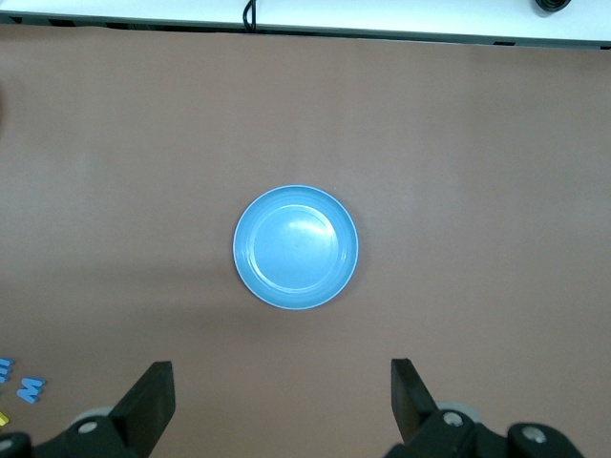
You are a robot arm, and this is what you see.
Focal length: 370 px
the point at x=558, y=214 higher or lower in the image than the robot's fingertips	higher
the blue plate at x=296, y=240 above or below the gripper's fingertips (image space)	above
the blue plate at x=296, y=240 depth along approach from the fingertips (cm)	44
